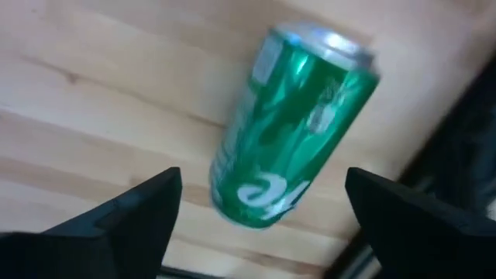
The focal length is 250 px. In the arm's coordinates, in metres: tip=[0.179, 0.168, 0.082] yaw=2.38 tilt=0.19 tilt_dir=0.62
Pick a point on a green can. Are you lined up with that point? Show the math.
Green can: pixel (291, 128)
Where the gripper would land: (270, 151)
Offset right in the picture ~ 0.010 m
Offset up in the picture ~ 0.013 m
Picture right, in the arm's axes = (cos(yaw), sin(yaw)) = (cos(2.38), sin(2.38)) = (-0.724, 0.690)
Picture up, in the arm's axes = (-sin(yaw), cos(yaw)) = (-0.690, -0.724)
Move = offset right * picture right + offset up * picture up = 0.010 * (-0.724, 0.690) + 0.013 * (-0.690, -0.724) = (-0.016, -0.003) m
New position = tip + move = (0.179, 0.168) + (-0.016, -0.003) = (0.163, 0.165) m
Distance to move = sqrt((-0.016)**2 + (-0.003)**2) = 0.016 m
Lined up (within 0.02 m)? 0.016 < 0.02, so yes
